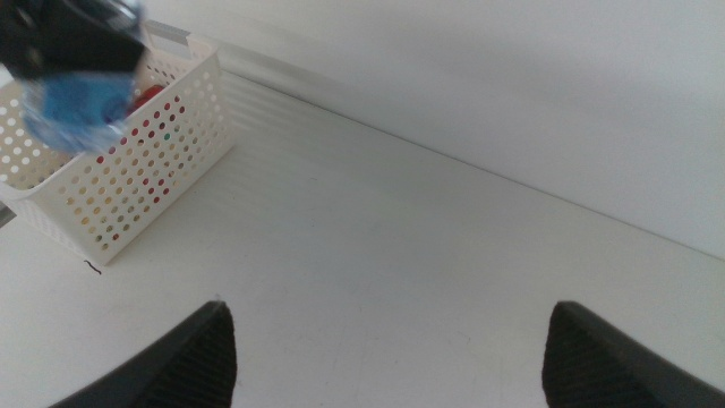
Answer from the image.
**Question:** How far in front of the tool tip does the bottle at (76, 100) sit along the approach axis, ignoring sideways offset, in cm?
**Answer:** 22.1 cm.

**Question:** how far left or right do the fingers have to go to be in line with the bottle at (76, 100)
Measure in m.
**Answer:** 0.185 m left.

